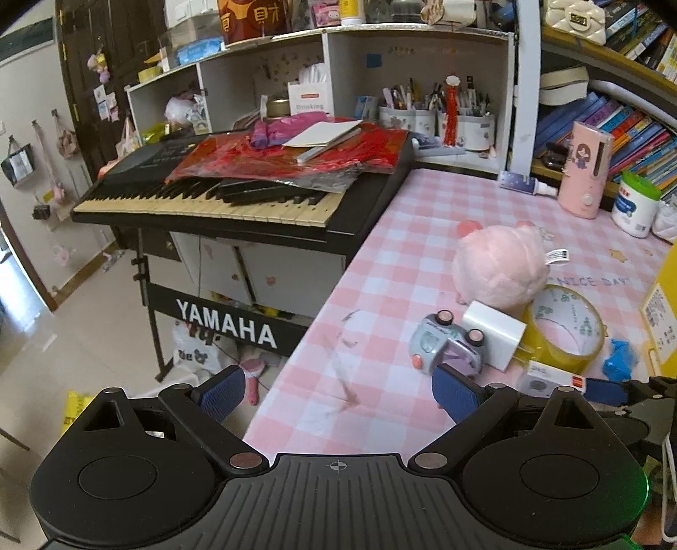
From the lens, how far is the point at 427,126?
2.282 ft

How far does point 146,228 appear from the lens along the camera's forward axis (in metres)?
0.569

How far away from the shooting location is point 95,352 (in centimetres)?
127.2

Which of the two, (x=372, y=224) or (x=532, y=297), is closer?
(x=532, y=297)

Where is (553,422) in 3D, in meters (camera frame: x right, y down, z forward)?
(0.057, 0.035, 0.065)

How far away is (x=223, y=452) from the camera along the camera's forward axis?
0.062 metres

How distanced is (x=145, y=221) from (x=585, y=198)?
0.846m

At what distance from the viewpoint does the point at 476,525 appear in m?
0.040

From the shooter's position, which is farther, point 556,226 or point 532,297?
point 556,226

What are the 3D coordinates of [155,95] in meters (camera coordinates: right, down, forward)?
(-0.685, -0.729, 0.860)

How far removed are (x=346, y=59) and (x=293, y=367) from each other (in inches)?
28.98

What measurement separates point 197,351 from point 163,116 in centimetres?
91.3

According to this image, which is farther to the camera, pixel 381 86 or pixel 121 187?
pixel 381 86

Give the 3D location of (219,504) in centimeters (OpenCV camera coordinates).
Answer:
(-2.2, 3.9, 4.5)

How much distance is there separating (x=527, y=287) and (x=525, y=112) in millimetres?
433

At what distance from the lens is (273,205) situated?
18.64 inches

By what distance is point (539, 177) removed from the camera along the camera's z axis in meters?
0.517

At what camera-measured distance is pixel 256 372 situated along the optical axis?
44.38 inches

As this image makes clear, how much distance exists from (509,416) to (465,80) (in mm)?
857

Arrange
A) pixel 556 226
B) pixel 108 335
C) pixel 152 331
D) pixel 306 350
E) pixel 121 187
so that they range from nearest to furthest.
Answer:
pixel 306 350 < pixel 556 226 < pixel 121 187 < pixel 152 331 < pixel 108 335

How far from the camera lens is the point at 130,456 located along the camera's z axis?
52 mm

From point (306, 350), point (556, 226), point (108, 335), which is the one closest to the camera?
point (306, 350)

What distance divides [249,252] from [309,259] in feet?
0.767
